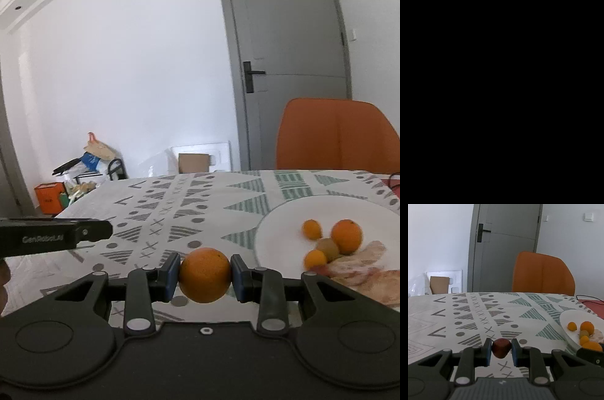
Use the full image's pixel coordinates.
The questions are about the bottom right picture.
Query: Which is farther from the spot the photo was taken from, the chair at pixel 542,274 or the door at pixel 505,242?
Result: the door
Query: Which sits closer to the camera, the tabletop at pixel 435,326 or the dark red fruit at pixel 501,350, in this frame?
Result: the dark red fruit
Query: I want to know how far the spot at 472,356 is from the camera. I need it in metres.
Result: about 0.083 metres
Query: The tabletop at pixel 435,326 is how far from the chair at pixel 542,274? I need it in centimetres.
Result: about 72.8 centimetres
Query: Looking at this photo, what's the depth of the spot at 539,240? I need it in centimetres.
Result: about 164.0 centimetres
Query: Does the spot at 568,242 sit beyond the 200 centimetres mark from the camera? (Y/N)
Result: N
